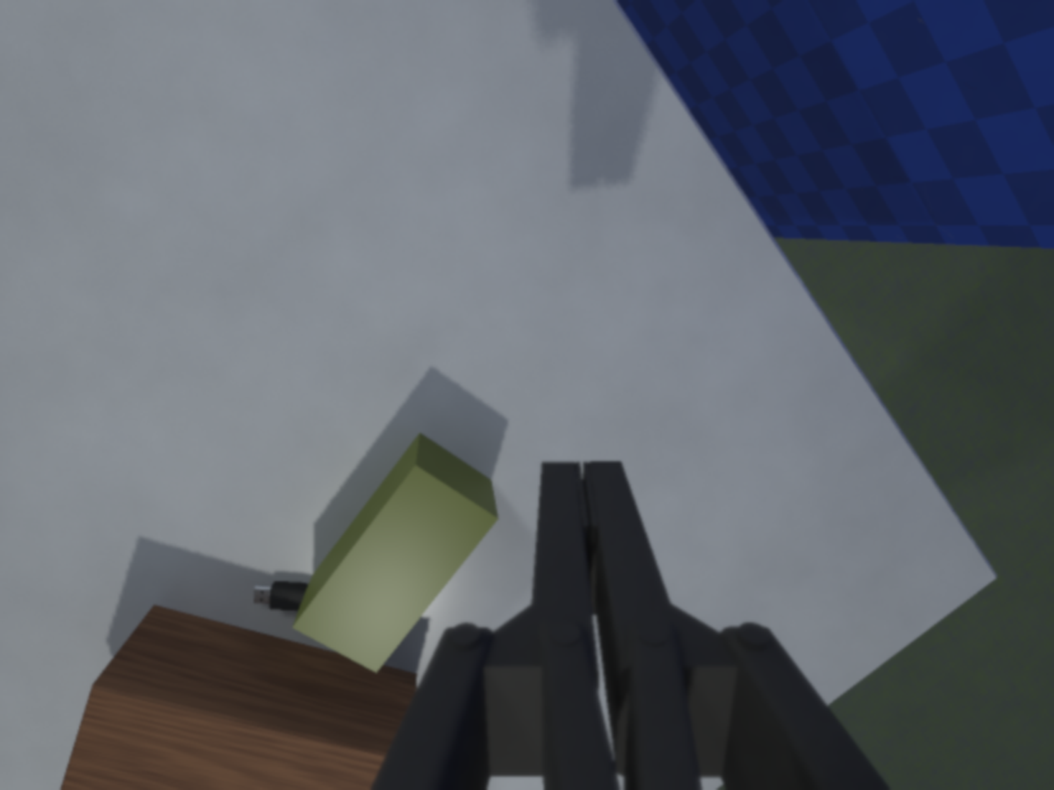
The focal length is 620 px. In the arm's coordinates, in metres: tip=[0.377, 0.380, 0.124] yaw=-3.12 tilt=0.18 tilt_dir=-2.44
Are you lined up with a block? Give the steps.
Block: at (397, 553)
Spot straight below the gripper: (526, 391)
Error right in the picture ≈ -0.054 m
Error up in the picture ≈ -0.051 m
Picture right, in the arm's axes = (cos(yaw), sin(yaw)) = (cos(-3.12), sin(-3.12)) = (-1.000, -0.022)
Picture up, in the arm's axes = (-sin(yaw), cos(yaw)) = (0.022, -1.000)
Move = error right × picture right + error up × picture up = -0.054 × (-1.000, -0.022) + (-0.051) × (0.022, -1.000) = (0.053, 0.052) m
Goal = tip + move = (0.377, 0.380) + (0.053, 0.052) = (0.430, 0.432) m
Length of the move = √(0.053² + 0.052²) = 0.074 m
Lined up (within 0.02 m)? 0.074 ≥ 0.02, so no
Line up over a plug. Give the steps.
Plug: at (280, 594)
Spot straight below the gripper: (526, 391)
Error right in the picture ≈ -0.107 m
Error up in the picture ≈ -0.083 m
Picture right, in the arm's axes = (cos(yaw), sin(yaw)) = (cos(-3.12), sin(-3.12)) = (-1.000, -0.022)
Picture up, in the arm's axes = (-sin(yaw), cos(yaw)) = (0.022, -1.000)
Move = error right × picture right + error up × picture up = -0.107 × (-1.000, -0.022) + (-0.083) × (0.022, -1.000) = (0.105, 0.085) m
Goal = tip + move = (0.377, 0.380) + (0.105, 0.085) = (0.482, 0.465) m
Length of the move = √(0.105² + 0.085²) = 0.135 m
Already lined up (within 0.02 m)? 0.135 ≥ 0.02, so no
